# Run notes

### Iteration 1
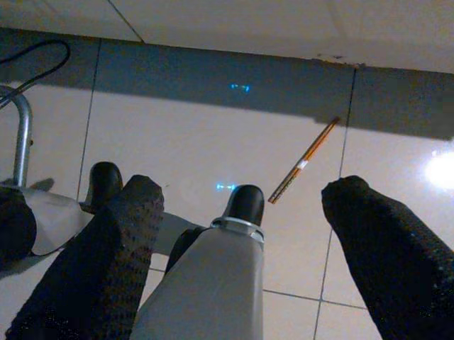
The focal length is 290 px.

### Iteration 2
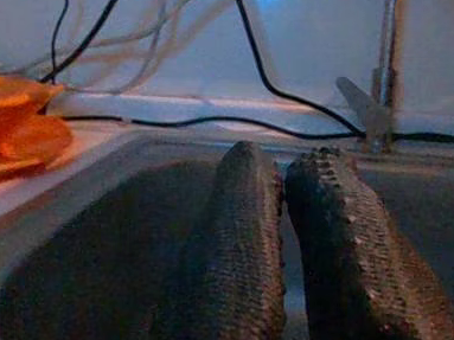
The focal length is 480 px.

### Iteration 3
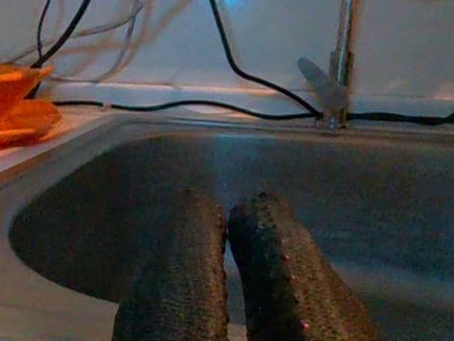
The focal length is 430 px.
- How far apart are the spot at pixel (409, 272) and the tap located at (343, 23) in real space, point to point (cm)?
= 28.4
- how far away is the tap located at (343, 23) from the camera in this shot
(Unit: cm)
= 48.5
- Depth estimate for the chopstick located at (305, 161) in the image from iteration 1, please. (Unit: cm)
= 59.6
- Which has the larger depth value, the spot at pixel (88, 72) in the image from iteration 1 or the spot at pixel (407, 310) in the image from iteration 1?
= spot at pixel (88, 72) in the image from iteration 1
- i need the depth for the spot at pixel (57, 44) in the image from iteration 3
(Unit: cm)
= 49.2
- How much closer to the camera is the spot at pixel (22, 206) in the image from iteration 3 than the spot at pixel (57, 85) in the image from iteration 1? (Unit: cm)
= 42.1
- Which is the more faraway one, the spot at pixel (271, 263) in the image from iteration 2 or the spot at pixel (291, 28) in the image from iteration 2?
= spot at pixel (291, 28) in the image from iteration 2
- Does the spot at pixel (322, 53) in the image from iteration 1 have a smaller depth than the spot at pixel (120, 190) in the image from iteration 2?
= Nope
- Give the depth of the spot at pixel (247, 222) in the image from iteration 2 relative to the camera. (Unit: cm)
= 6.9
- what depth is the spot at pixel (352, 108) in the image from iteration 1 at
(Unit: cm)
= 58.5
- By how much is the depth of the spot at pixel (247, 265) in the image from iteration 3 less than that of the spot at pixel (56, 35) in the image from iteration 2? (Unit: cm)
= 48.3
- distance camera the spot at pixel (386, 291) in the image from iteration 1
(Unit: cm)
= 6.7
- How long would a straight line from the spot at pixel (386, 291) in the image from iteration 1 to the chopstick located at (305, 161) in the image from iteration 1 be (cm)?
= 54.6
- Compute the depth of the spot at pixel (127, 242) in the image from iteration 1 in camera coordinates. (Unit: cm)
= 6.8
